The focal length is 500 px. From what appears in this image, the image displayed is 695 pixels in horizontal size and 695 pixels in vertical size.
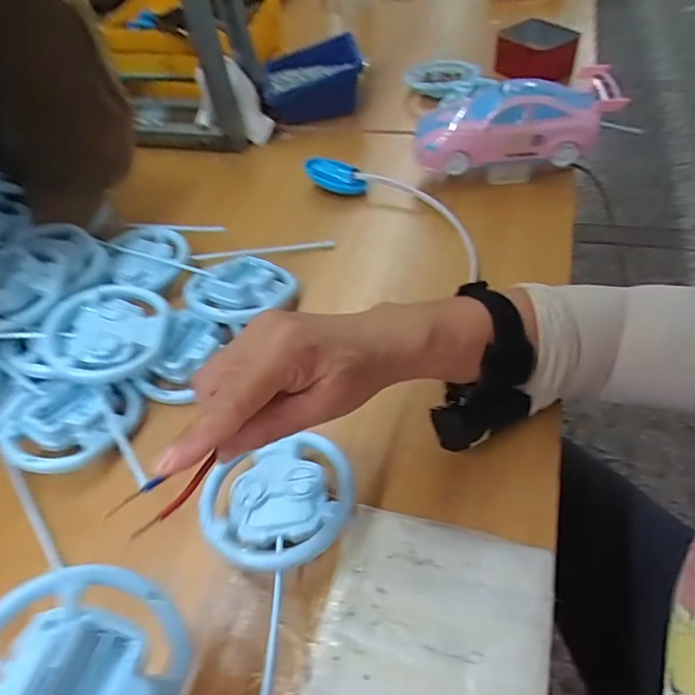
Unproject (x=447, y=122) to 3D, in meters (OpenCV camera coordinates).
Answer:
(0.106, -0.239, 0.538)

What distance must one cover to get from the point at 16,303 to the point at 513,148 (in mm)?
504

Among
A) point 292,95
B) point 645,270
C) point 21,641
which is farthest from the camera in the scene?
point 645,270

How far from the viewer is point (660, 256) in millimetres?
1497

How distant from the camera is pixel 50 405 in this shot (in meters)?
0.407

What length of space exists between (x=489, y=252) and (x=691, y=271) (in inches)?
23.17

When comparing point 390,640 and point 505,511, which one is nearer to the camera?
point 390,640

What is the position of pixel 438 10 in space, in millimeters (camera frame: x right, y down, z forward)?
(165, -613, 918)

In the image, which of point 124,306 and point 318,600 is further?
point 124,306

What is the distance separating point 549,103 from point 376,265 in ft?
0.758

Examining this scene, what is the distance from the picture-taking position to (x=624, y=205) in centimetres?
154.1

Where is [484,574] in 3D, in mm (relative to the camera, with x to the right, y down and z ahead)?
(88, 145, 324)

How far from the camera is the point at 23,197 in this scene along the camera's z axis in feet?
1.984

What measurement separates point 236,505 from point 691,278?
5.292ft

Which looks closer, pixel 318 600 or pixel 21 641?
pixel 21 641

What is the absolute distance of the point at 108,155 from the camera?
571 millimetres

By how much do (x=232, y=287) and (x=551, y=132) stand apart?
1.163 ft

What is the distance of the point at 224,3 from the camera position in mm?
593

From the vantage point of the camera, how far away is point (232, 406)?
232mm

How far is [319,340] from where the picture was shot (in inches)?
9.92

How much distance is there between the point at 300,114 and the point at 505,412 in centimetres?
52.0

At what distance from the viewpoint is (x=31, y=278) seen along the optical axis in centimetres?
45.4

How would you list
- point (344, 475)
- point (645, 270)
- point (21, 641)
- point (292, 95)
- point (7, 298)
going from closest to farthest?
point (21, 641) < point (344, 475) < point (7, 298) < point (292, 95) < point (645, 270)
